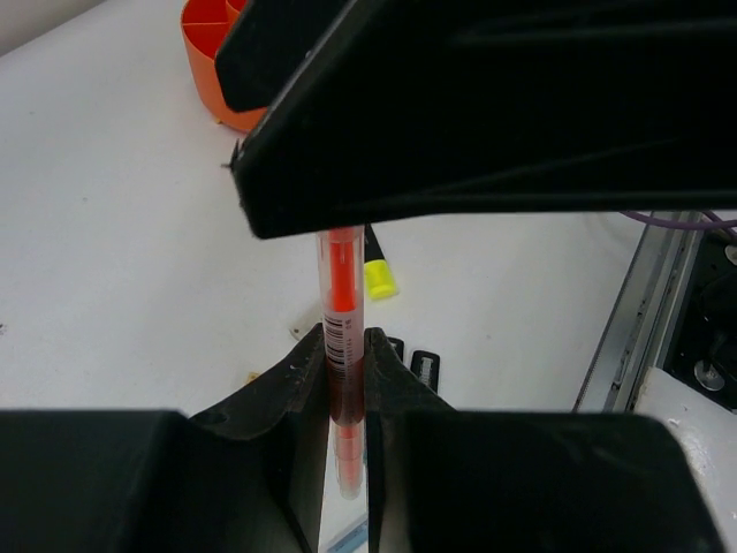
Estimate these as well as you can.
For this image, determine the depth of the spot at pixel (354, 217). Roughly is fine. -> 7 centimetres.
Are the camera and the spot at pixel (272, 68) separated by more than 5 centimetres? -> Yes
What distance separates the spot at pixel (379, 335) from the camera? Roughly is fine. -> Approximately 13 centimetres.
